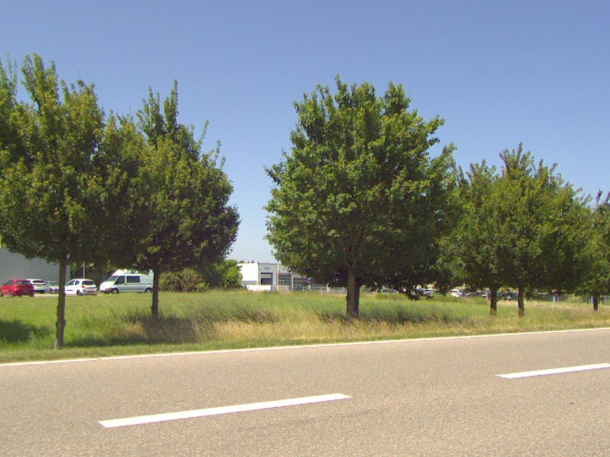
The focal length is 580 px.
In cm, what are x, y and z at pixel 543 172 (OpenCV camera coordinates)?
(991, -223, 2672)

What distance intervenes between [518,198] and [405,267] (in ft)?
17.2

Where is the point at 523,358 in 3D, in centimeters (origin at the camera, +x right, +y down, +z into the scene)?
(364, 214, 1043)

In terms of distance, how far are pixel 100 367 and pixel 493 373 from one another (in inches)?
223

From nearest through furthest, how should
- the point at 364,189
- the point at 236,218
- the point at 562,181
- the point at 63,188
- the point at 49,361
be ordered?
the point at 49,361
the point at 63,188
the point at 364,189
the point at 236,218
the point at 562,181

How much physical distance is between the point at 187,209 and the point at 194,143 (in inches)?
102

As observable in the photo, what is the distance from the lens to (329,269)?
83.2 feet

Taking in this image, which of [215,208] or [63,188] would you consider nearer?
[63,188]

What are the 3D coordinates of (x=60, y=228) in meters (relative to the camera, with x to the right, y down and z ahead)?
(-5.53, -0.01, 12.62)

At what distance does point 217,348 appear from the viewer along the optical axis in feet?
32.2

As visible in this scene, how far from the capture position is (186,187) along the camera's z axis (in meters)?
19.5

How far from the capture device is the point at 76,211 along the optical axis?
12.4 m

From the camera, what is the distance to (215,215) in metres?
19.9

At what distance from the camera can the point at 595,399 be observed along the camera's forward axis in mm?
7242

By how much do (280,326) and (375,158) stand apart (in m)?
6.89

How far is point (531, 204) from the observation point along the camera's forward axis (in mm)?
24792

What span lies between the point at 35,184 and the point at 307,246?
10642 millimetres

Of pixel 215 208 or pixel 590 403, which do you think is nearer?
pixel 590 403

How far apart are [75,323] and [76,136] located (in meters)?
8.40

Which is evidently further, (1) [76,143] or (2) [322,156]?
(2) [322,156]

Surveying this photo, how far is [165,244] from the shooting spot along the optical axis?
1965 cm

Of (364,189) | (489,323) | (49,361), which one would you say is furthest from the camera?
(364,189)

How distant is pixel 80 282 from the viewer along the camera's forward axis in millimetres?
46447
